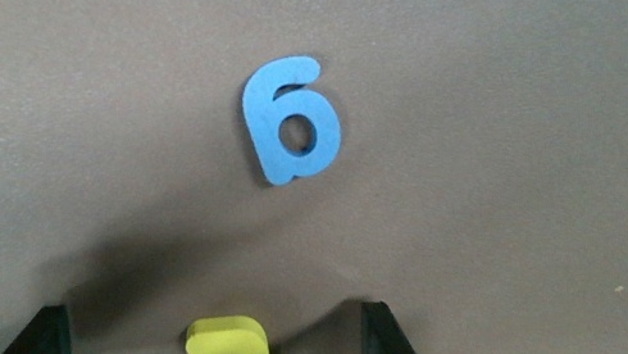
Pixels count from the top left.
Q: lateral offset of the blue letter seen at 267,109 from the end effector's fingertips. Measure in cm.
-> Right by 1.6 cm
